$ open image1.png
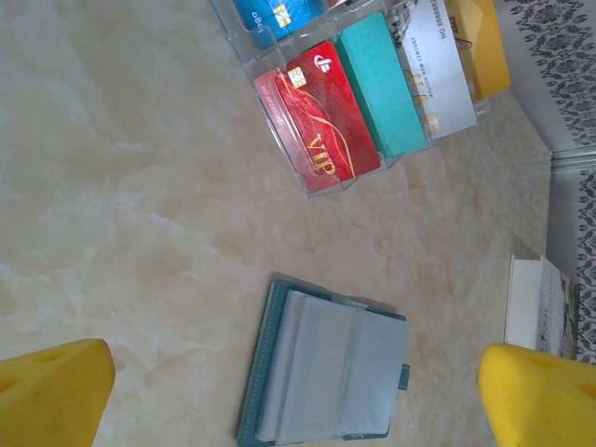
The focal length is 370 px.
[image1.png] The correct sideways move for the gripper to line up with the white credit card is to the right.
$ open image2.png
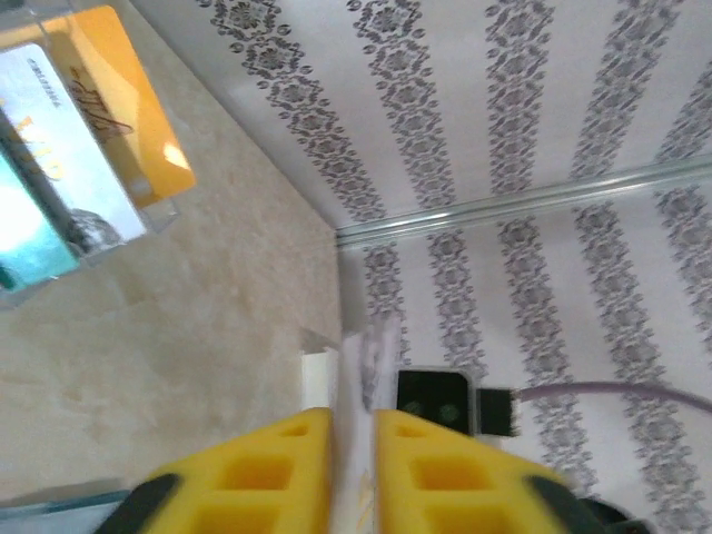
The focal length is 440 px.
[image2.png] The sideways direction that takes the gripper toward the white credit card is left.
